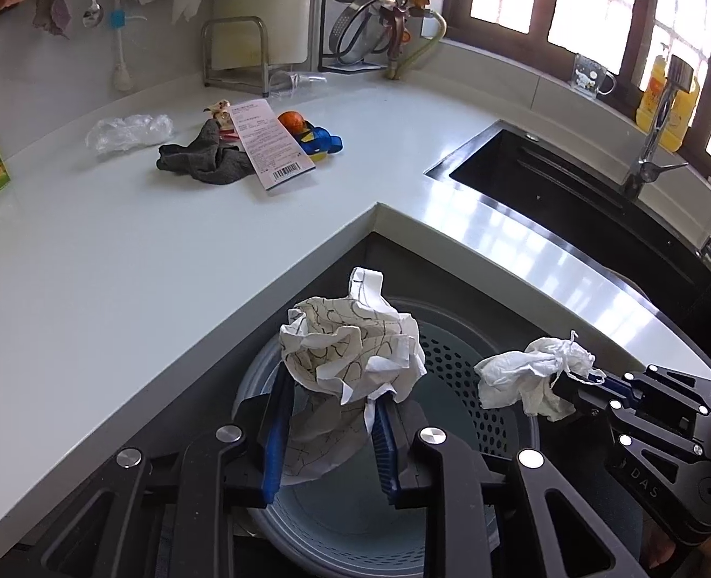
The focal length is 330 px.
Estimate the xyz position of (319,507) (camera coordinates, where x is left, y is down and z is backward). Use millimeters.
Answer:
(44, 305, -388)

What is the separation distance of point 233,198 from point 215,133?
11.3cm

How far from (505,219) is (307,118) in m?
0.34

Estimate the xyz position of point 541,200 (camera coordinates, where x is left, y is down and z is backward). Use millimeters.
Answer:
(-415, -193, -630)

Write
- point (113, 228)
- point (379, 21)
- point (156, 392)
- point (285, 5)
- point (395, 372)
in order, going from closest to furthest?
1. point (395, 372)
2. point (156, 392)
3. point (113, 228)
4. point (285, 5)
5. point (379, 21)

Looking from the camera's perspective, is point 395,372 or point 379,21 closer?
point 395,372

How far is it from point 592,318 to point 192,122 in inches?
23.70

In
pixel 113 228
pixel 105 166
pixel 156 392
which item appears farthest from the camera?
pixel 105 166

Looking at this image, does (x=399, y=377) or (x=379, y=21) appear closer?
(x=399, y=377)

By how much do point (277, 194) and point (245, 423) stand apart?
0.27 metres

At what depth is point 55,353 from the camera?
16.2 cm

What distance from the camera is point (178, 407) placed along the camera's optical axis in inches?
8.18

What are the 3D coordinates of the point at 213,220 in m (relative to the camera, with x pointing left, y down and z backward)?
(0.127, -0.062, -0.274)

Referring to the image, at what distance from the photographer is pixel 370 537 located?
1.129 feet

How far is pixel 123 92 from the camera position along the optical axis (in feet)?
1.50

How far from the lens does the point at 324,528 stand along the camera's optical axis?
349 mm

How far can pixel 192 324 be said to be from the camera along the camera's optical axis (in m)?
0.20

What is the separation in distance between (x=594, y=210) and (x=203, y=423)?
30.41 inches

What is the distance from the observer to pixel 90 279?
0.691ft

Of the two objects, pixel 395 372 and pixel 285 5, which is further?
pixel 285 5

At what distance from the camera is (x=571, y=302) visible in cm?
26.1

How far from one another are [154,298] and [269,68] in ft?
1.69

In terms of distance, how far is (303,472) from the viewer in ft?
0.35
